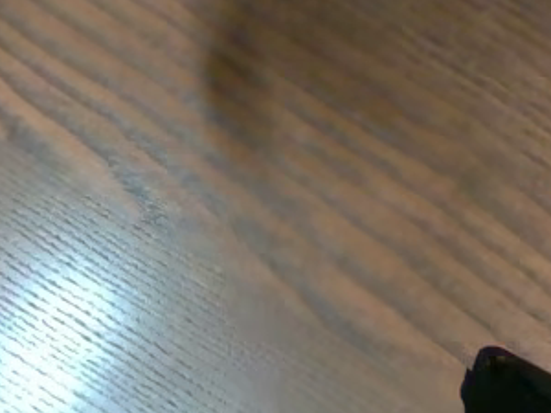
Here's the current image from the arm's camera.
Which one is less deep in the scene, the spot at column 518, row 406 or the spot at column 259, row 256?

spot at column 518, row 406

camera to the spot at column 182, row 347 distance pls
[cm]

22.8

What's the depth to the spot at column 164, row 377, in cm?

22.9

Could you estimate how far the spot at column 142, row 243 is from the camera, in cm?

22.1

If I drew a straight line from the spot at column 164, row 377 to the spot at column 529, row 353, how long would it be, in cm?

13.4

